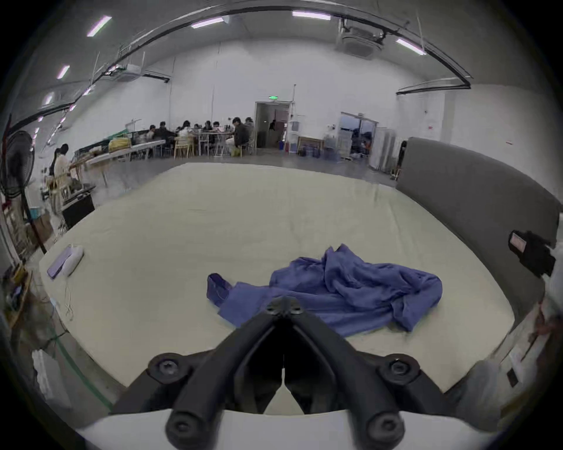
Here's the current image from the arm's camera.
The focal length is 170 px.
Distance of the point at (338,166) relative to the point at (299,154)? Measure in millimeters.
1718mm
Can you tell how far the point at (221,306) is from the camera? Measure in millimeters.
245mm
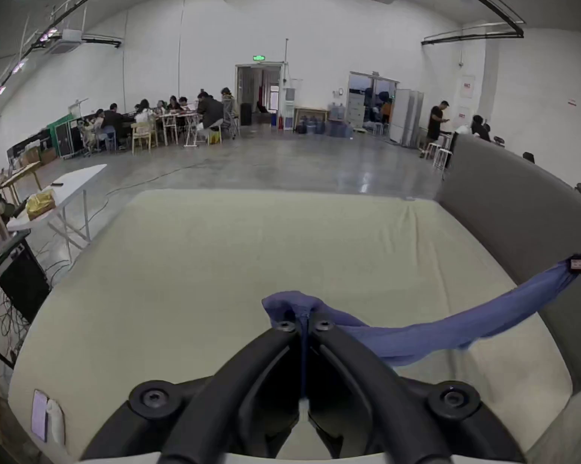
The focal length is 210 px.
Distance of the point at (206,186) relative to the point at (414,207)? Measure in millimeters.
2197mm
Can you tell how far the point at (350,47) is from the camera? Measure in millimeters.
4590mm
